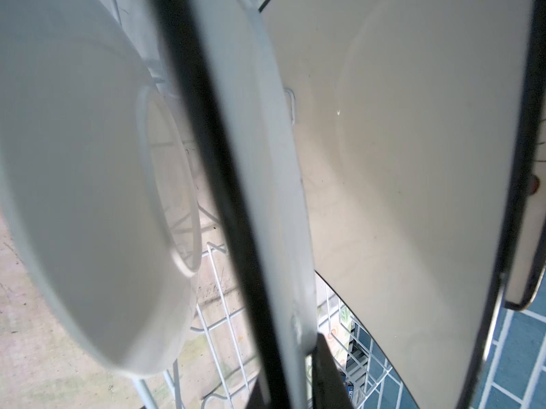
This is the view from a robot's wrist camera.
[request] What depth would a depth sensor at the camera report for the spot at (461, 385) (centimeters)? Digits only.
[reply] 8.7
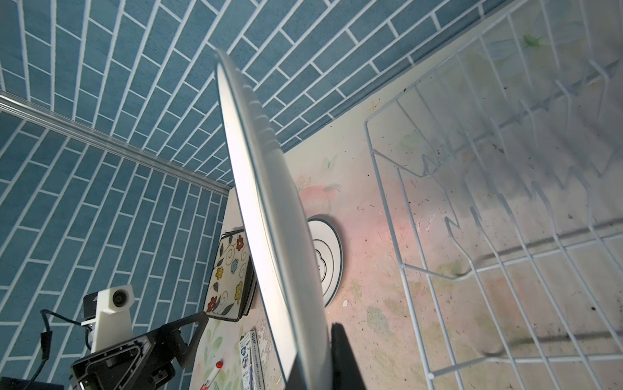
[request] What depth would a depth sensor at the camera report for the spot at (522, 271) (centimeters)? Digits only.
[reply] 24.3
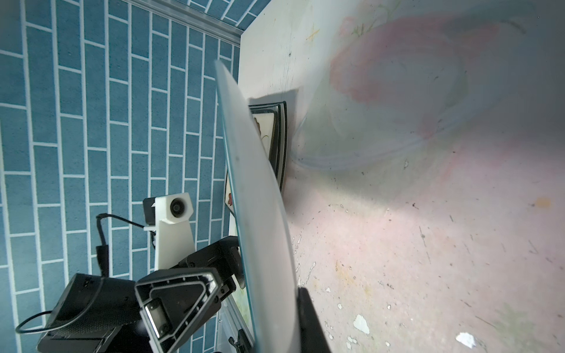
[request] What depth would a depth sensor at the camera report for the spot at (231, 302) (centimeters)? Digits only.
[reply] 60.9
